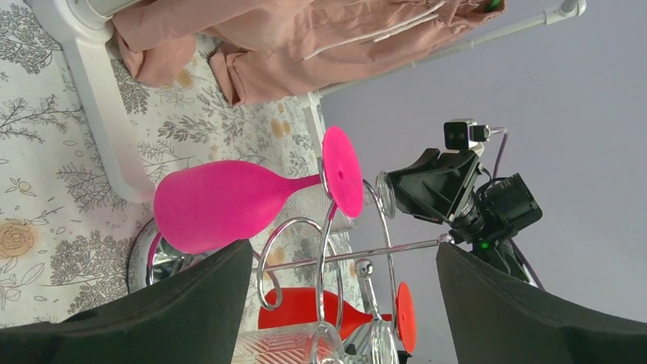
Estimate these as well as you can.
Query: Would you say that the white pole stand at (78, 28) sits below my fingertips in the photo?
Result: No.
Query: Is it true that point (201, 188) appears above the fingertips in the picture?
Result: Yes.
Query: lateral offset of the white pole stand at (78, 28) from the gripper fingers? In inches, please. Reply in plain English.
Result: Relative to the jaws, the side-to-side position of the white pole stand at (78, 28) is 9.8 in left.
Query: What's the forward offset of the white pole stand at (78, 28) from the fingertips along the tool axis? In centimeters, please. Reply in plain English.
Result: The fingertips would draw level with the white pole stand at (78, 28) after a forward move of 24.8 cm.
